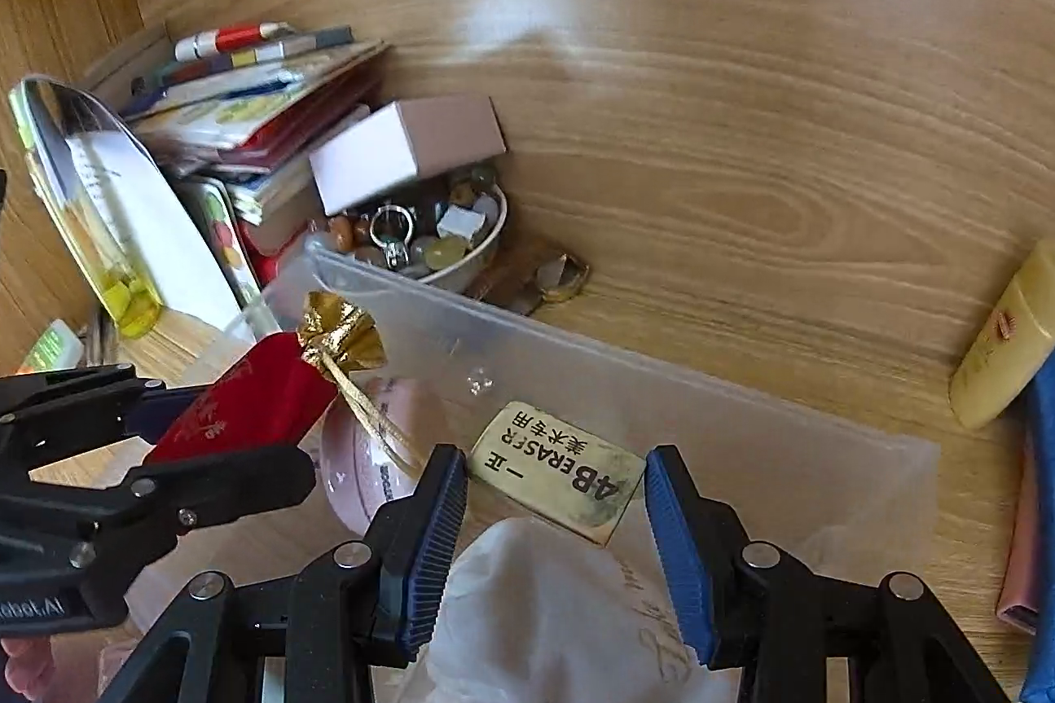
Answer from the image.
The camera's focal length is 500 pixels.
**Question:** To end up at the box at (x=723, y=398), should the yellowed eraser be nudged left or right?
**Answer:** right

**Question:** The yellowed eraser stays where it is. Does the white cloth bag at (x=560, y=618) need to move up or down in the image to get there?
**Answer:** up

**Question:** In this photo, with respect to the white cloth bag at (x=560, y=618), does the box at (x=723, y=398) appear left or right?
**Answer:** right

